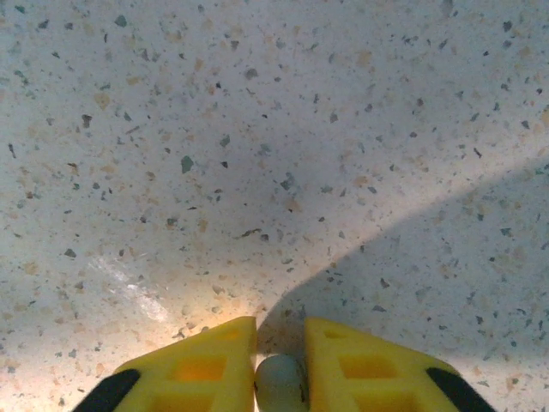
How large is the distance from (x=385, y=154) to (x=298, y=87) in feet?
0.096

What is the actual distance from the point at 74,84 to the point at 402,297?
105 millimetres

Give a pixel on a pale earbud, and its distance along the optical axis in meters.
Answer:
(280, 382), 0.084 meters

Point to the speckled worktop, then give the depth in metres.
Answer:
[274,155], 0.089 metres

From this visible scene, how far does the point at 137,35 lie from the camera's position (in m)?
0.084

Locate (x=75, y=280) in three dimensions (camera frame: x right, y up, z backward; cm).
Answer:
(-5.5, -1.9, -9.1)

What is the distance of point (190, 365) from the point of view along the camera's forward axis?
0.233 ft

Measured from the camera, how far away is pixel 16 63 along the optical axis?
8.4 centimetres

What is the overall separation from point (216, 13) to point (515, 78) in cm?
8.1

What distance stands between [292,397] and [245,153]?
0.208 ft

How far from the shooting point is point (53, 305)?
9.2cm

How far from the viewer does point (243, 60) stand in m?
0.086

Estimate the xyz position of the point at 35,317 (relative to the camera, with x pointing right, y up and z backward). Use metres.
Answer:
(-0.066, -0.030, -0.092)

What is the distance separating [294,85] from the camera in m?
0.087

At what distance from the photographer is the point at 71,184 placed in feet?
0.289

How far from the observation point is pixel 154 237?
0.298ft
